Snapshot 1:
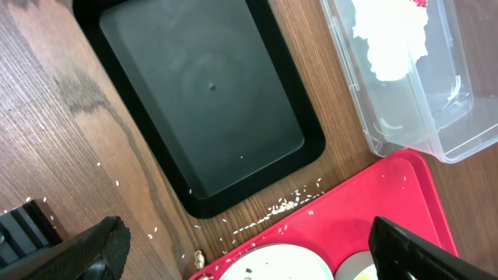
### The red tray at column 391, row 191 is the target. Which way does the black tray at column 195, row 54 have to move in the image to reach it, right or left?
right

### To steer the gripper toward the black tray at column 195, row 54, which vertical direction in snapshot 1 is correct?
up

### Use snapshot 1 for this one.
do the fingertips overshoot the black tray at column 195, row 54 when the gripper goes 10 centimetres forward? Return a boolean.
false

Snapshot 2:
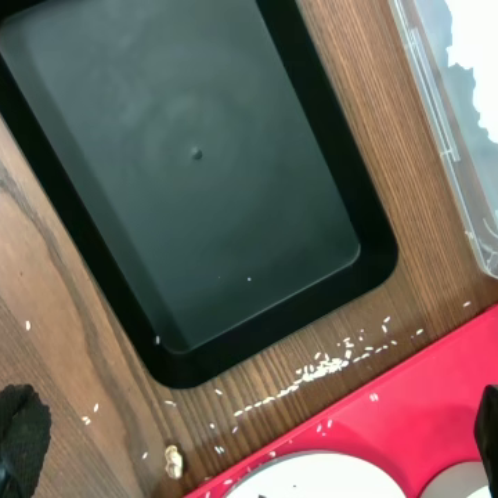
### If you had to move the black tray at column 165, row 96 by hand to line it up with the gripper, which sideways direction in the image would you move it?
right

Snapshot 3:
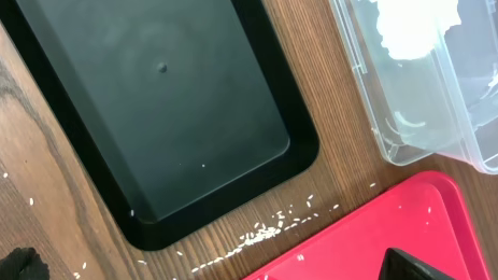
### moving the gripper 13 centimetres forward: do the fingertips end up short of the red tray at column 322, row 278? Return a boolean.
true

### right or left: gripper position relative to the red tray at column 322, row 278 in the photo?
left

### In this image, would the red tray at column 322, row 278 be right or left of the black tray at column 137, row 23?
right

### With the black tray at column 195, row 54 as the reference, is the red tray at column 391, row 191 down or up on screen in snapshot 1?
down

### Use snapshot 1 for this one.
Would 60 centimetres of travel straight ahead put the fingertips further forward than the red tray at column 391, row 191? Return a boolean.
true

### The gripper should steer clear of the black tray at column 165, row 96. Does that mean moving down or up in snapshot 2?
down

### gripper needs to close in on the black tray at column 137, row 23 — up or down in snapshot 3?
up

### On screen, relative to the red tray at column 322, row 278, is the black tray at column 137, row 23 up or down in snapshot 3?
up

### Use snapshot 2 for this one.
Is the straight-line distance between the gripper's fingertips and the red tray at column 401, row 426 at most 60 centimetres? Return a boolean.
true

